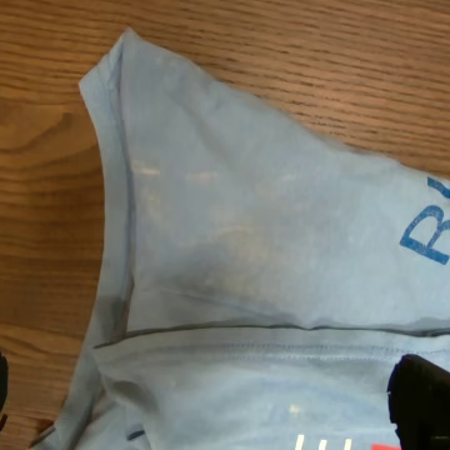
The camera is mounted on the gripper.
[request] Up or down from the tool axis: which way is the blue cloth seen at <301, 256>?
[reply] Down.
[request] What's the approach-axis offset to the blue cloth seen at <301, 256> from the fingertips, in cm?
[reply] Approximately 11.5 centimetres.
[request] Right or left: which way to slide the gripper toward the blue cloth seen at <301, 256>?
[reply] Right.
